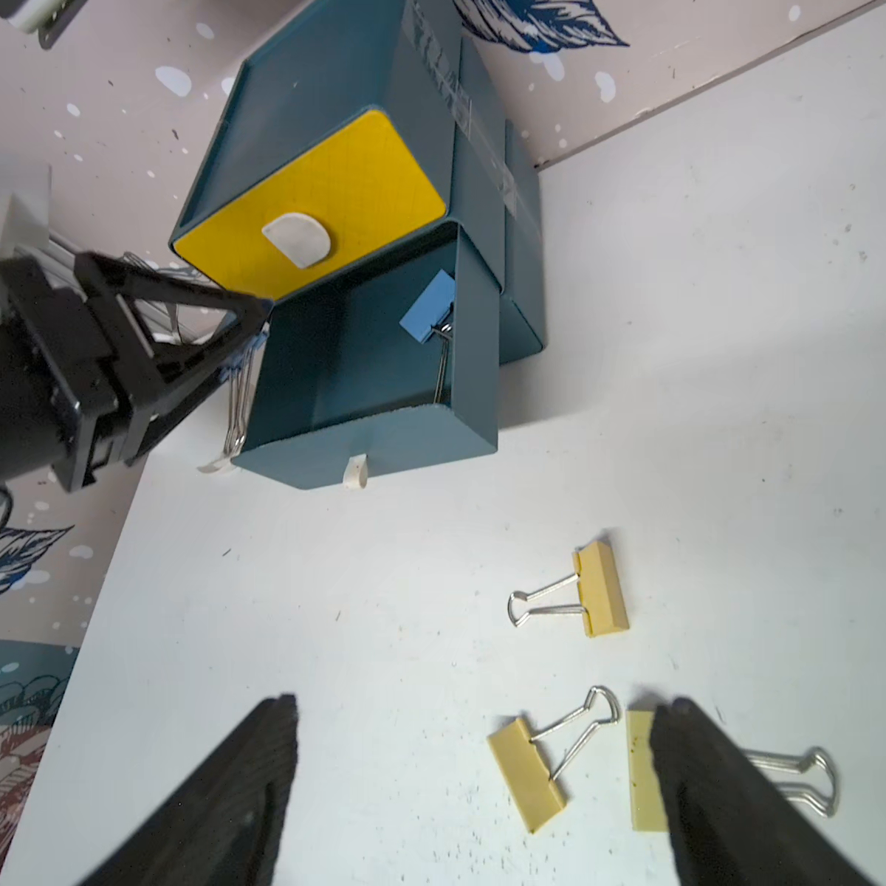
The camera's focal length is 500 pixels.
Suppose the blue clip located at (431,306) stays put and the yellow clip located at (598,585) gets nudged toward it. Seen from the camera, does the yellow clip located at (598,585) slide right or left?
left
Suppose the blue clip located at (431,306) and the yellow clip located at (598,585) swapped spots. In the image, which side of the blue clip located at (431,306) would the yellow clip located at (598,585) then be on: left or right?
left
